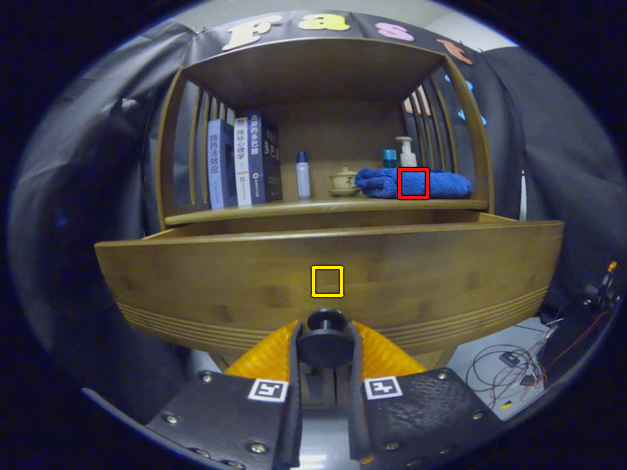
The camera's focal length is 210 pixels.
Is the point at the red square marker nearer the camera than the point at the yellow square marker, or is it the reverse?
the point at the yellow square marker
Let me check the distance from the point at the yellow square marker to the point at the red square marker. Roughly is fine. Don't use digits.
twenty-five centimetres
